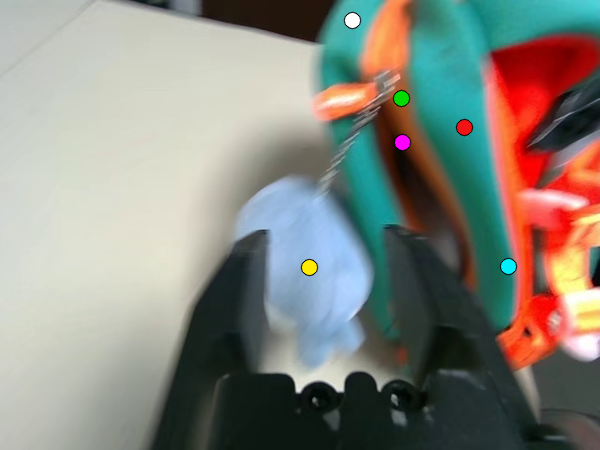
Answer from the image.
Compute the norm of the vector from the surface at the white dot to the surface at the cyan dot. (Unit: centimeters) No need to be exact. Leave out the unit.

13

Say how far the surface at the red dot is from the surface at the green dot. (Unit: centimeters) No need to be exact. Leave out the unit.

3

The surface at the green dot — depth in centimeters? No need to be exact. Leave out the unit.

16

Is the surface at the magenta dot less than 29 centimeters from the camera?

yes

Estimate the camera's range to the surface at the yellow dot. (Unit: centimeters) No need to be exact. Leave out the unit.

17

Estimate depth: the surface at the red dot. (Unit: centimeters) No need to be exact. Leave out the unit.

15

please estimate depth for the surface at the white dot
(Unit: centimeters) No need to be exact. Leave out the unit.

17

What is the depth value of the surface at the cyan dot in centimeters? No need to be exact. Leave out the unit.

17

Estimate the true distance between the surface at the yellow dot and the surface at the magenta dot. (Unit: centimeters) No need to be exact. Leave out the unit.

7

